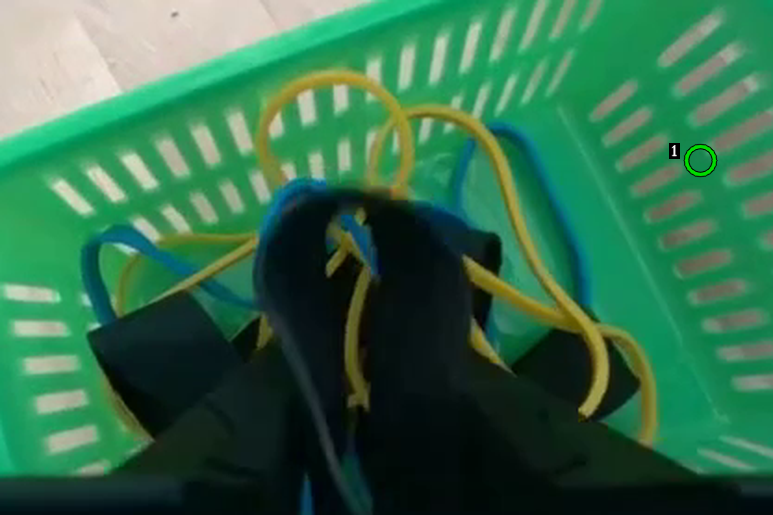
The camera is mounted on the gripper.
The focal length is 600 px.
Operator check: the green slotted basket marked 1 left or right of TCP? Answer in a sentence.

To center on the green slotted basket marked 1, the arm must translate right.

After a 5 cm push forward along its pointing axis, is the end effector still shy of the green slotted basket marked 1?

no

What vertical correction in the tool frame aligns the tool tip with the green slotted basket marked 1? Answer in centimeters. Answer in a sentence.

On the wrist cam picture, the green slotted basket marked 1 is away from where the fingers aim, vertically, by 2.9 cm up.

